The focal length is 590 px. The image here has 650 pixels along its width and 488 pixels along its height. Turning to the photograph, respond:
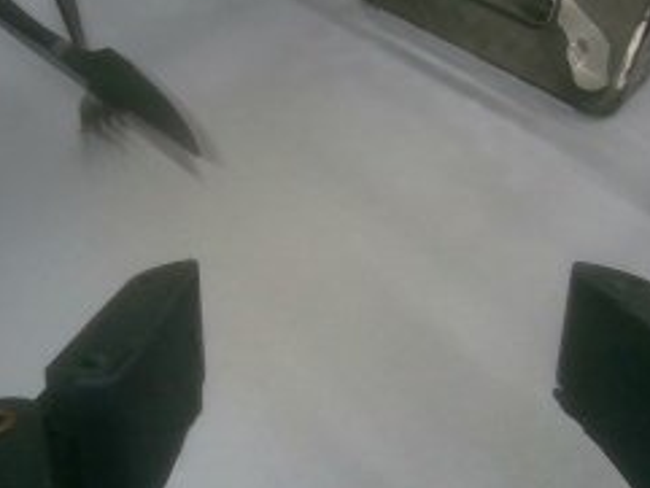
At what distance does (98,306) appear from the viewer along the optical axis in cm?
23.4

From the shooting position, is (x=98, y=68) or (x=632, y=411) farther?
(x=98, y=68)

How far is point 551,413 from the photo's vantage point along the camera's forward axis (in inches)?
7.53

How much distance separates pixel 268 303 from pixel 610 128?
164 mm

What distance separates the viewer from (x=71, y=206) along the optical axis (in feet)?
0.866

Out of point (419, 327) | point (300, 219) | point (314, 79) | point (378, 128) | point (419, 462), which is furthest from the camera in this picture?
point (314, 79)

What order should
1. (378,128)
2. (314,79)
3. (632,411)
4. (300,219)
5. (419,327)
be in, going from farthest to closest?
(314,79) > (378,128) > (300,219) > (419,327) > (632,411)

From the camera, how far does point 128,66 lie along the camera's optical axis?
0.301 metres

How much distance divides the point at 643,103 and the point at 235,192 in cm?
18.3

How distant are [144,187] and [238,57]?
89mm

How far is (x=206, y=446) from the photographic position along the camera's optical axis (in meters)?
0.198

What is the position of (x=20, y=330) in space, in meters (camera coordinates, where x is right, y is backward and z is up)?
(-0.121, -0.232, -0.034)

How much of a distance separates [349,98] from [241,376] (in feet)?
0.466

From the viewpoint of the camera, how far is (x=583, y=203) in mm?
234

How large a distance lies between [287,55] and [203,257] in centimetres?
12.3

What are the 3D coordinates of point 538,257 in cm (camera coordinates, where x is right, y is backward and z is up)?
(8.1, -22.3, -0.5)

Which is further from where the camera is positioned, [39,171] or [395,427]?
[39,171]

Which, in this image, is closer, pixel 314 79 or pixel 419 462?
pixel 419 462

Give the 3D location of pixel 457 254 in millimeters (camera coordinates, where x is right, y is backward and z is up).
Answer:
(51, -228, -4)

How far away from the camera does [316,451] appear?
0.194 metres

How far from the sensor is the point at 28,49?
1.082 feet

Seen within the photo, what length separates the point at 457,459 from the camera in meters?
0.187
